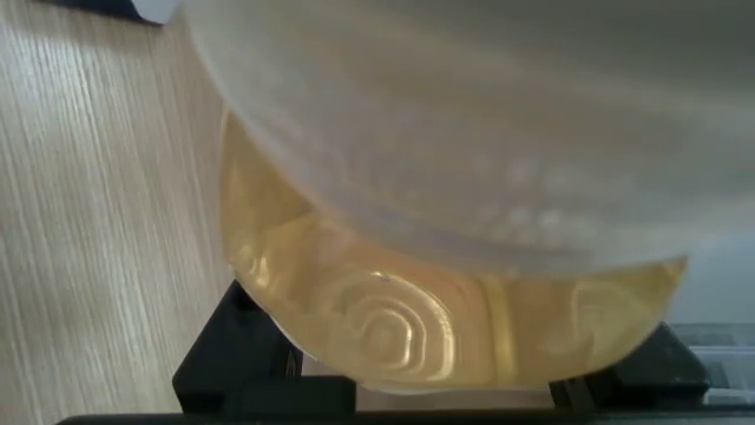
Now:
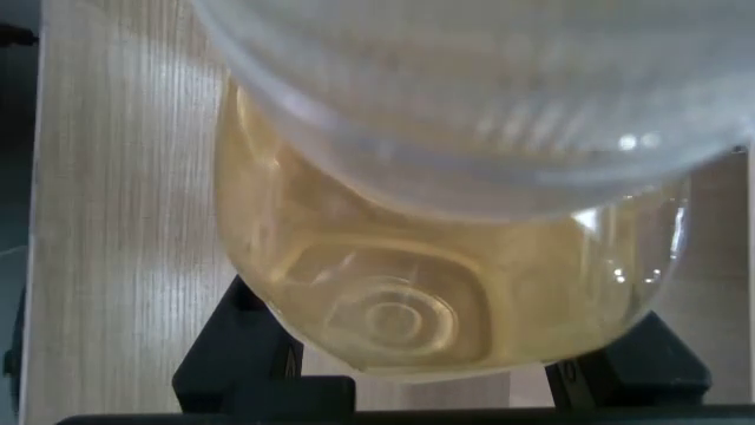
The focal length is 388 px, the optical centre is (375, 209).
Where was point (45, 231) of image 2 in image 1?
out of view
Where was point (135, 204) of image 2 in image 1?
out of view
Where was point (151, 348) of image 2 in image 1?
out of view
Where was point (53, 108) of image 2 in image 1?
out of view
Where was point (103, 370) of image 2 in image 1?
out of view
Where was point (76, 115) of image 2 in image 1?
out of view
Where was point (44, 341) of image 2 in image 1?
out of view
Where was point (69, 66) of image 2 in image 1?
out of view
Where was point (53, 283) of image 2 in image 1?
out of view
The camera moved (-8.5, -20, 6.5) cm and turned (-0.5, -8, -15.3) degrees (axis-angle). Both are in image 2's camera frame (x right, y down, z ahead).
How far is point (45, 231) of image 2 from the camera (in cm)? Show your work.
In image 1: out of view, so can't triangulate
Depth ≈ 15.5 cm
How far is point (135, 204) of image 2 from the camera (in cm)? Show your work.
In image 1: out of view, so can't triangulate
Depth ≈ 17.6 cm
